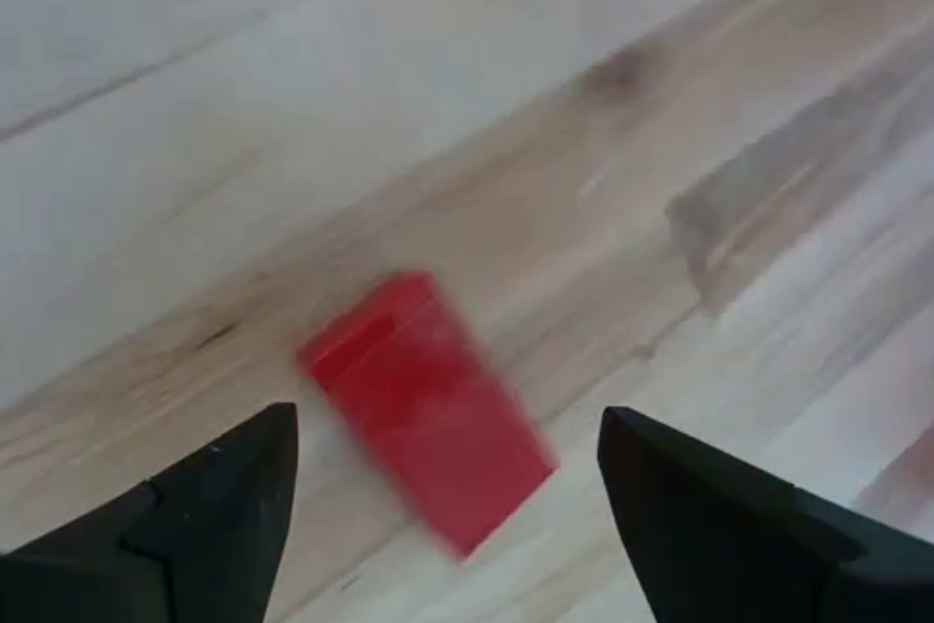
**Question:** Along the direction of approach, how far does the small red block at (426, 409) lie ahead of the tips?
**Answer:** For the fingertips to be even with the small red block at (426, 409), the arm must advance 0.035 m.

